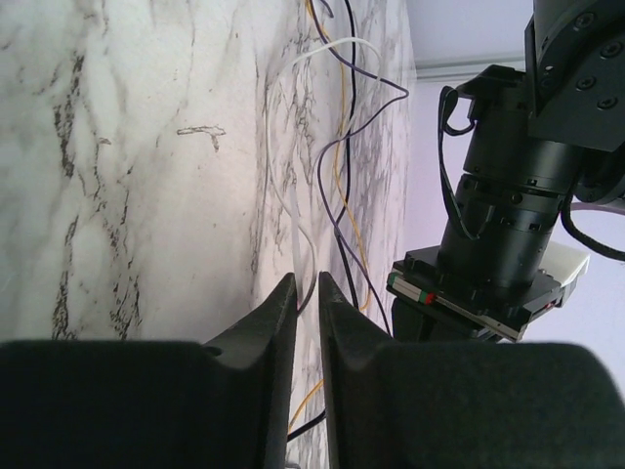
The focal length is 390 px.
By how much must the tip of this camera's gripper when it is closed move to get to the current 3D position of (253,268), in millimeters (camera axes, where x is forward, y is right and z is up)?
(35, -23, 3)

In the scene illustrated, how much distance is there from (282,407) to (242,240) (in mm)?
107

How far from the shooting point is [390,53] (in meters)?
0.464

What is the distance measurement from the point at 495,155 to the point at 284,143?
0.114m

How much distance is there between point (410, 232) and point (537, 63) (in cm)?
58.8

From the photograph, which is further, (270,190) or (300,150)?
(300,150)

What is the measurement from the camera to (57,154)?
0.092 meters

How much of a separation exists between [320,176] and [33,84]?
19.1cm

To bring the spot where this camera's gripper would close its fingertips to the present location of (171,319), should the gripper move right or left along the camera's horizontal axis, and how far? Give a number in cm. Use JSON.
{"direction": "left", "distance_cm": 4.4}

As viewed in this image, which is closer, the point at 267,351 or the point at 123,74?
the point at 267,351

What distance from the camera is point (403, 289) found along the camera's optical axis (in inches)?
9.11

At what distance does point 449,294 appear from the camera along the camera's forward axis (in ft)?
0.694

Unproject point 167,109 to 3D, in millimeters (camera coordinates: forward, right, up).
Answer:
(125, -48, 42)

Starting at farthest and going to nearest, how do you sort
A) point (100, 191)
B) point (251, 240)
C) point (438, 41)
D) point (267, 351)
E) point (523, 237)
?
point (438, 41) > point (523, 237) > point (251, 240) > point (100, 191) > point (267, 351)

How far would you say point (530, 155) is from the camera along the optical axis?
19.6cm

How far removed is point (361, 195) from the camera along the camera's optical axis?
1.223ft

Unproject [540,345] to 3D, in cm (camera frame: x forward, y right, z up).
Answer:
(3.4, 2.0, -1.0)

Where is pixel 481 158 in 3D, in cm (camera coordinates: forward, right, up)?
(21.3, 9.3, 4.3)

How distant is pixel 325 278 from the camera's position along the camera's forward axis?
0.136 metres

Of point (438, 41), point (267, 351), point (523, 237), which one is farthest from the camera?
point (438, 41)

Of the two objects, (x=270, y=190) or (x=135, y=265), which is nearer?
(x=135, y=265)

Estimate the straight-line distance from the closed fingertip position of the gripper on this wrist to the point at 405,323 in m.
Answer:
0.109

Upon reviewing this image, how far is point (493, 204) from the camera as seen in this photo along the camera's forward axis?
0.686 ft

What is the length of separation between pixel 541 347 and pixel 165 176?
0.391 ft

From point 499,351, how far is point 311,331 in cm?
23.6

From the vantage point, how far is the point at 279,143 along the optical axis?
20.3 centimetres

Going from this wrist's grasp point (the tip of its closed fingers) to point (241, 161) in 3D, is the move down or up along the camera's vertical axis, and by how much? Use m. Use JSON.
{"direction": "up", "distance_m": 0.051}
